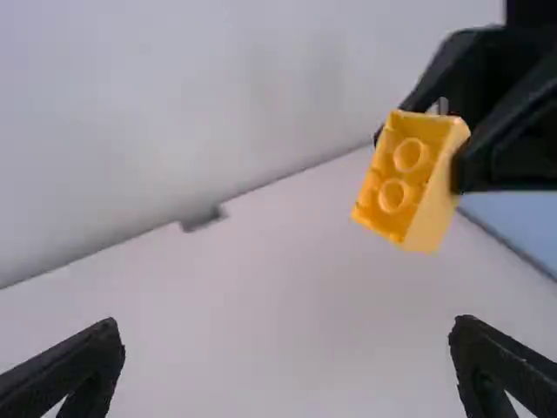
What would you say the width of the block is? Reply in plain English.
To fit around the block, the fingers should spread 2.9 centimetres.
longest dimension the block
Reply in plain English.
The span of the block along its longest direction is 4.6 centimetres.
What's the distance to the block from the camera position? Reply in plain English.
The block is at a depth of 11.7 centimetres.
